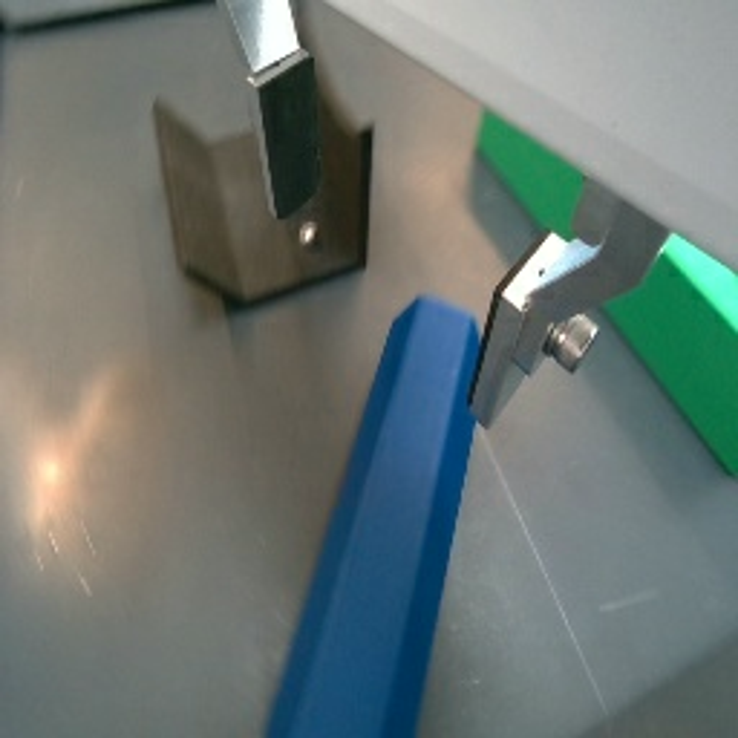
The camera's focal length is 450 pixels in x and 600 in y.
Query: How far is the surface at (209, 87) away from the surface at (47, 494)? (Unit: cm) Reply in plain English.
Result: Estimated: 26.2 cm.
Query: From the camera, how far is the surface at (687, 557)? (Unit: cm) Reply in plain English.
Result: Roughly 21.1 cm.
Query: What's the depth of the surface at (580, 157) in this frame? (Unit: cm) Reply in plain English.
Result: Roughly 6.6 cm.
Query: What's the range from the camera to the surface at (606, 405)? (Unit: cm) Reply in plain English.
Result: 24.6 cm or so.
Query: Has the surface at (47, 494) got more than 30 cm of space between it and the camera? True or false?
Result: False.
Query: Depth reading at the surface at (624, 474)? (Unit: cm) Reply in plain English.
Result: Looks like 22.8 cm.
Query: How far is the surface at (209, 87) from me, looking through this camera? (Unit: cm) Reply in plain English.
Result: I'd say 36.0 cm.
